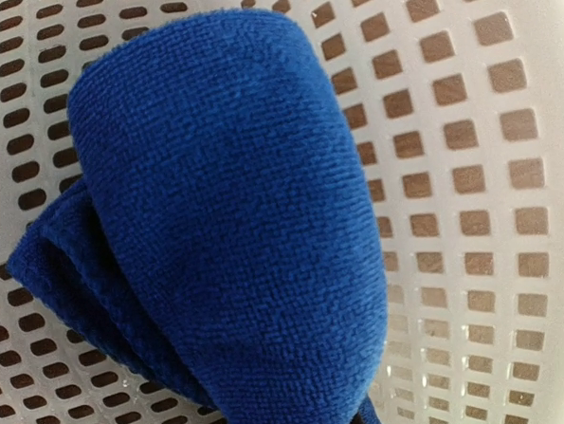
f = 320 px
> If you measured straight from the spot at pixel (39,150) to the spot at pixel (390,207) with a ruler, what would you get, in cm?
Approximately 11.0 centimetres.
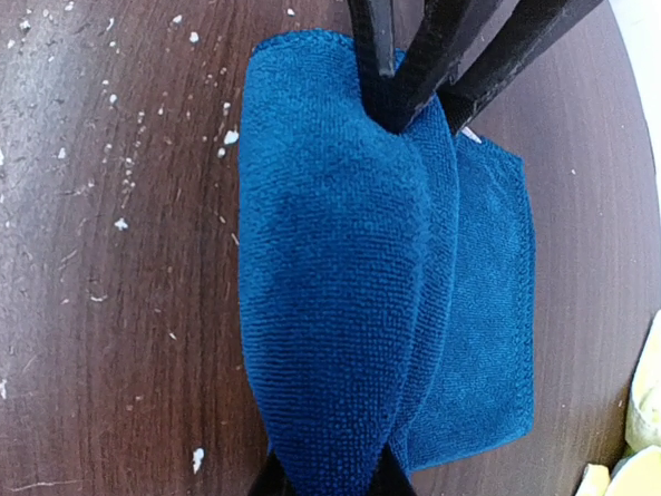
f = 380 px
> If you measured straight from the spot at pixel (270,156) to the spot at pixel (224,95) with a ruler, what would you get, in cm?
Approximately 4.0 centimetres.
